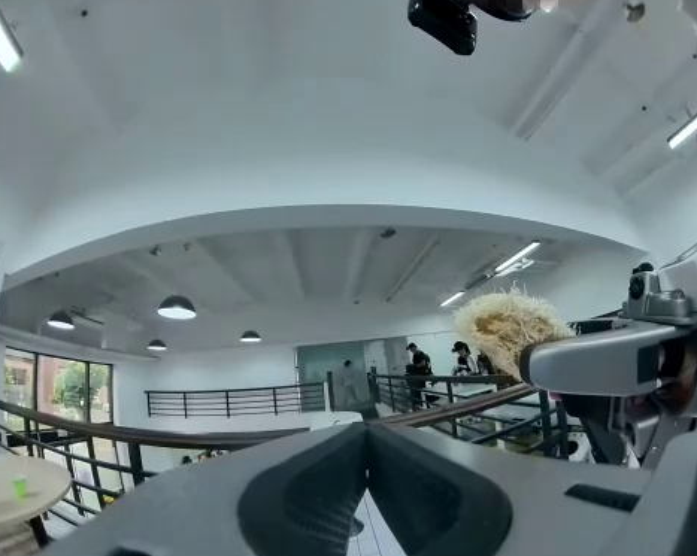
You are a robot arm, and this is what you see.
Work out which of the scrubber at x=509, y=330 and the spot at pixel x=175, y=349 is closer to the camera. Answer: scrubber at x=509, y=330
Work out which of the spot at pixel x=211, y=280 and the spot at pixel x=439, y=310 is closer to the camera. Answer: spot at pixel x=211, y=280
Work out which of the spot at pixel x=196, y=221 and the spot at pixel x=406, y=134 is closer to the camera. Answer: spot at pixel x=196, y=221
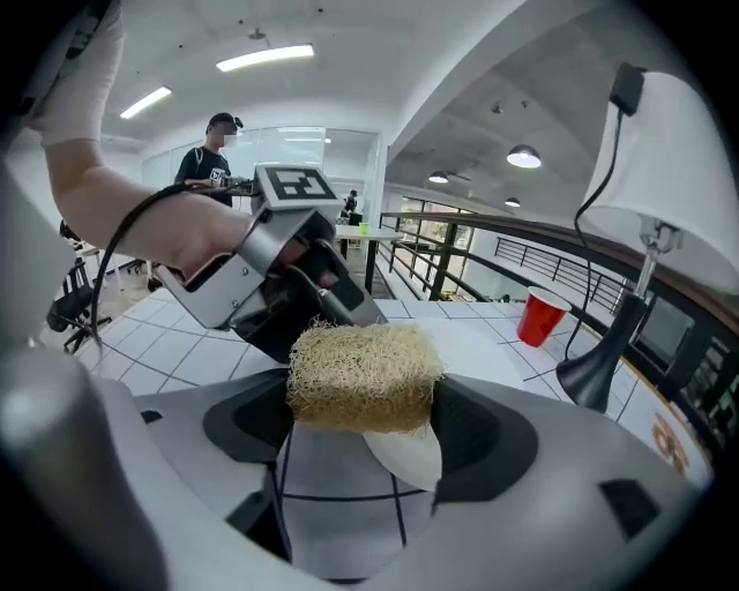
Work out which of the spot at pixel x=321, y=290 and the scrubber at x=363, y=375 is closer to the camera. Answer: scrubber at x=363, y=375
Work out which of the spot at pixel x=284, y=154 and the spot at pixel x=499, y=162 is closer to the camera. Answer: spot at pixel x=284, y=154
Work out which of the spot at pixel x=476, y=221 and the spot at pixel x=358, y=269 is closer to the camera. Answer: spot at pixel x=476, y=221
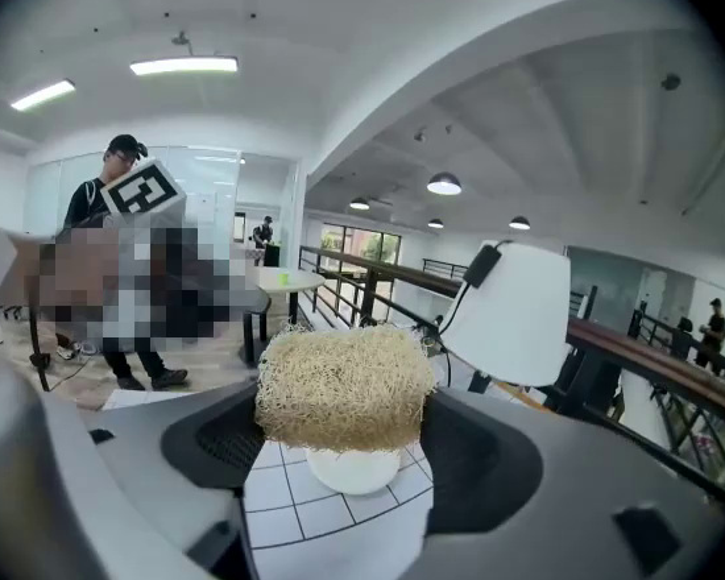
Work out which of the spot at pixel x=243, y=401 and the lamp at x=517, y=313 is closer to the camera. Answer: spot at pixel x=243, y=401
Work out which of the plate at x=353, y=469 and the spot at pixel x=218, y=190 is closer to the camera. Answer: plate at x=353, y=469
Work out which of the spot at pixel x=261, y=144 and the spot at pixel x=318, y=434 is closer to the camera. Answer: spot at pixel x=318, y=434
